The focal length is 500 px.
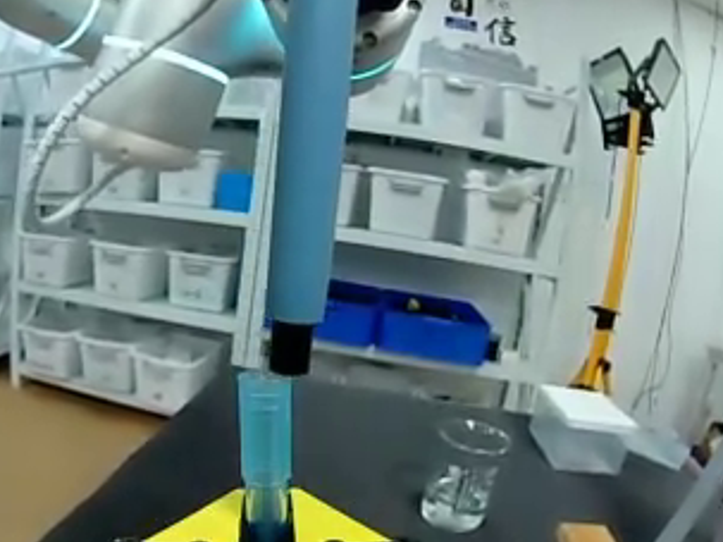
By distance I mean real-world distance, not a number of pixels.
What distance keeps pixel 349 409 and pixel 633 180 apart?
1601mm

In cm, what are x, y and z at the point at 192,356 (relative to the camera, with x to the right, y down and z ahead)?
(-70.9, 35.9, 201.5)

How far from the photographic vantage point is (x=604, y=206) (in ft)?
7.509

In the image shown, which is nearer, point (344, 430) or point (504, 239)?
point (344, 430)

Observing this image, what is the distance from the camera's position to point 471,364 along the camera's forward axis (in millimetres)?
1824

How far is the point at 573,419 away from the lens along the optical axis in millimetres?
531

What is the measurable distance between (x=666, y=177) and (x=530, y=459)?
227.2 centimetres

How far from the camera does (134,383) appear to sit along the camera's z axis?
1.940m

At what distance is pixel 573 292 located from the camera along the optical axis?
2333 millimetres

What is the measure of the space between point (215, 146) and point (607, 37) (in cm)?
210.1

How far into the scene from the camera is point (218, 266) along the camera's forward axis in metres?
1.931

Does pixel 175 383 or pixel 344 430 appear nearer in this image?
pixel 344 430

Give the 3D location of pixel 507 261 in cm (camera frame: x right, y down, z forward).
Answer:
(54.6, -4.2, 183.5)

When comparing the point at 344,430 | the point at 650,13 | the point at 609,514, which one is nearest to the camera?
the point at 609,514

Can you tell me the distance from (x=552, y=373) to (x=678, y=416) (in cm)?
86.7

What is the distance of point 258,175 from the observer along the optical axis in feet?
6.083

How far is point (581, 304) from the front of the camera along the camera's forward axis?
2336 mm

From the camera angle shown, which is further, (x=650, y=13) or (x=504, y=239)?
(x=650, y=13)

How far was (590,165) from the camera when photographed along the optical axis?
2.271 meters

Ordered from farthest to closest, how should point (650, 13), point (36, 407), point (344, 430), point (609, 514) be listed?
point (650, 13) → point (36, 407) → point (344, 430) → point (609, 514)

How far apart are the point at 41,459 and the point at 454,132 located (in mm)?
1958

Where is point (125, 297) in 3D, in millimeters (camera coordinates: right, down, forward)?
(-979, 100, 1937)

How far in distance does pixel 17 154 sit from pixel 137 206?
3.182 ft
